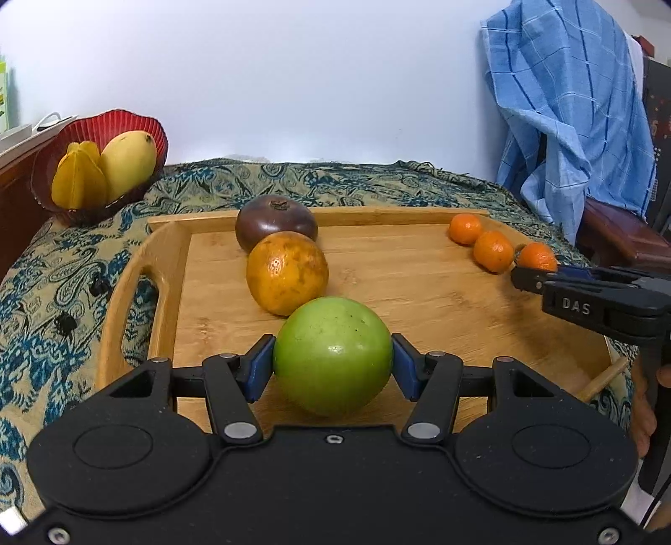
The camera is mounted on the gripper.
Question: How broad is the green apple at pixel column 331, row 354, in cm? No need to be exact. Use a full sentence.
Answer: Edge to edge, the green apple at pixel column 331, row 354 spans 5 cm.

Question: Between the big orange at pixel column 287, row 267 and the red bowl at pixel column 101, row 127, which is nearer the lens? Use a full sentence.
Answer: Between the red bowl at pixel column 101, row 127 and the big orange at pixel column 287, row 267, the one that comes first in depth is the big orange.

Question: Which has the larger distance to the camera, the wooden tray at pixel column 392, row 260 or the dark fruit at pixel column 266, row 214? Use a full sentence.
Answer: Comparing how far the wooden tray at pixel column 392, row 260 and the dark fruit at pixel column 266, row 214 are from the camera, the farther is the wooden tray.

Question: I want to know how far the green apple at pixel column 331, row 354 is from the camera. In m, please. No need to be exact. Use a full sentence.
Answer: The camera is separated from the green apple at pixel column 331, row 354 by 0.12 m.

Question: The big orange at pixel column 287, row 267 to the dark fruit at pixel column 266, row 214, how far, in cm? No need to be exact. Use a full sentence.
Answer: Going straight from the big orange at pixel column 287, row 267 to the dark fruit at pixel column 266, row 214 covers 7 cm.

